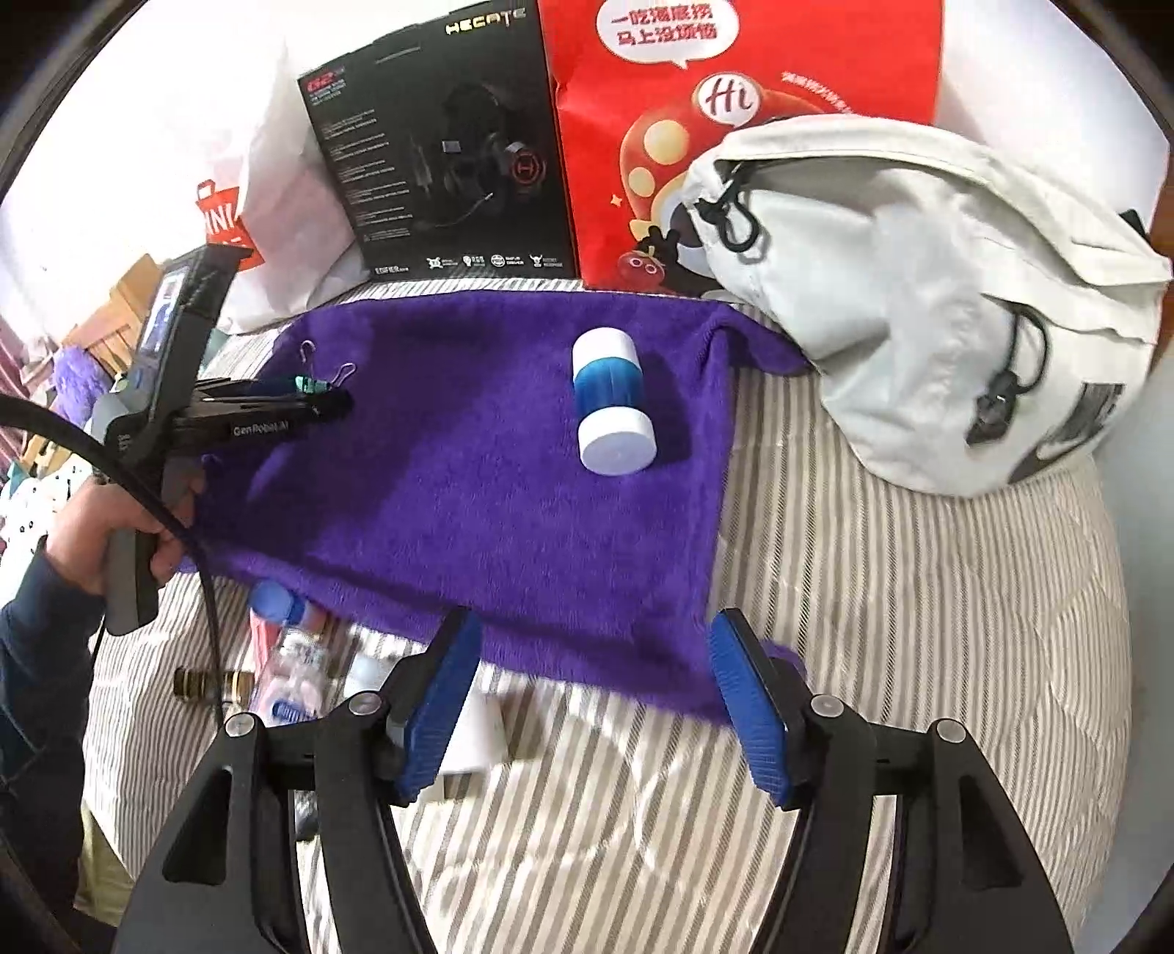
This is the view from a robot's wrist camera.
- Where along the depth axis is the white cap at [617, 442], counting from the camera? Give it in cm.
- 20.2cm
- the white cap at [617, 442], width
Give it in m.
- 0.034m
